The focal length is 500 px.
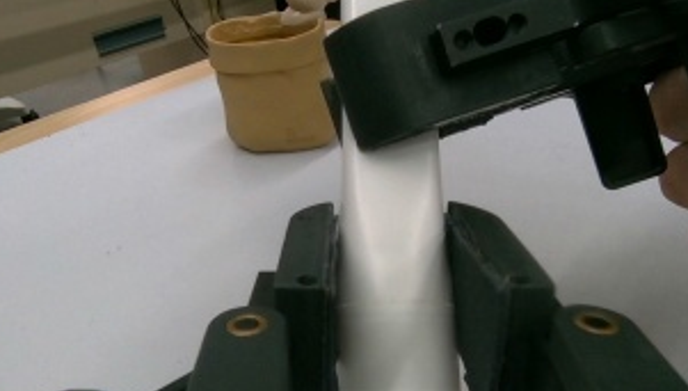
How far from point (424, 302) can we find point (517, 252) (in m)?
0.018

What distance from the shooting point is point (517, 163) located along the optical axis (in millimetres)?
315

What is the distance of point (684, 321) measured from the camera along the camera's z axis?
205mm

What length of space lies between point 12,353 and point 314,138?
20.6 cm

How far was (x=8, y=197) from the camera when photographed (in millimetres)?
316

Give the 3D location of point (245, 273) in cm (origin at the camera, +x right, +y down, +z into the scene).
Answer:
(-4.9, 3.9, 24.6)

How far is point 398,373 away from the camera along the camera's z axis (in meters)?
0.084

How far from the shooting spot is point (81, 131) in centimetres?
38.8

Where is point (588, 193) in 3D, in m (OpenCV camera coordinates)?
(0.140, -0.001, 0.285)

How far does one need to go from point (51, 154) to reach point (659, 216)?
0.396m

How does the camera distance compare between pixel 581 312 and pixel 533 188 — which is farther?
pixel 533 188

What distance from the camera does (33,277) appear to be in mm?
252

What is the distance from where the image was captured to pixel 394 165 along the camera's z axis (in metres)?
0.090

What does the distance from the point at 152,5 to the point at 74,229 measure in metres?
1.351

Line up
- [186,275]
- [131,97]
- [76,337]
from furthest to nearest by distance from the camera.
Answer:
[131,97] → [186,275] → [76,337]

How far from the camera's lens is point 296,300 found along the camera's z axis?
0.242 ft

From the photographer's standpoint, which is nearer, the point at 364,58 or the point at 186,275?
the point at 364,58

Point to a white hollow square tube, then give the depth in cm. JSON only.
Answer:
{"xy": [392, 275], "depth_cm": 8.7}
